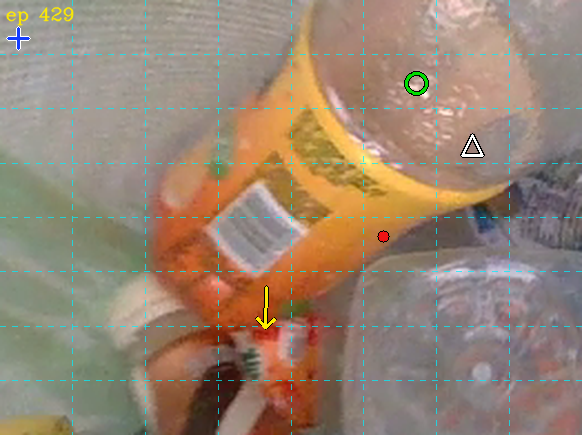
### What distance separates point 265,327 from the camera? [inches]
11.2

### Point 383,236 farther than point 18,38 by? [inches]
1.7

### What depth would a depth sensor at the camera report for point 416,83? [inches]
6.5

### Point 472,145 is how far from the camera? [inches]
6.8

